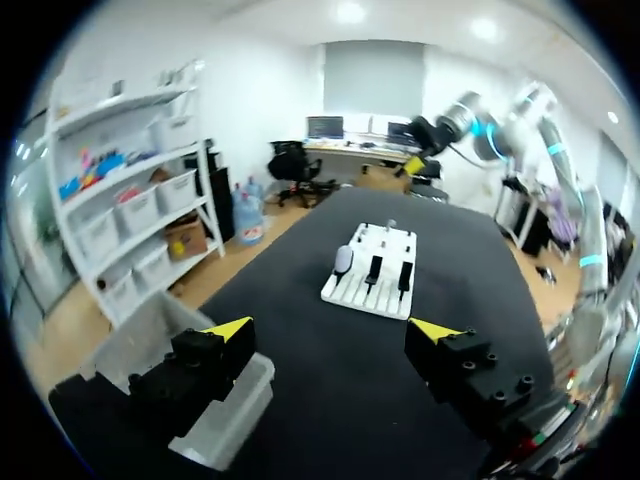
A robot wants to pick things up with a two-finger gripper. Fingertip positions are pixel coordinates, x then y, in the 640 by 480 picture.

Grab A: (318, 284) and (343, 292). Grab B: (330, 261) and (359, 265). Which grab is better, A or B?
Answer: B

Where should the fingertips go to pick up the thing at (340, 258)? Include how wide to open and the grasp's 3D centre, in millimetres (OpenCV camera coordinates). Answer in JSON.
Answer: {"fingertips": [[330, 263], [354, 269]], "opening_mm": 47, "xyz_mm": [23, 42, 392]}

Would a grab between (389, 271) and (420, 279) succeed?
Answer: Yes

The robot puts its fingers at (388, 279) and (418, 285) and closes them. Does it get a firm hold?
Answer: Yes

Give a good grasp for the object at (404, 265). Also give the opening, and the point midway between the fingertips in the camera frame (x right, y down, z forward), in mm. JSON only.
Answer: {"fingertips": [[392, 282], [414, 286]], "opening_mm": 41, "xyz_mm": [135, 74, 365]}

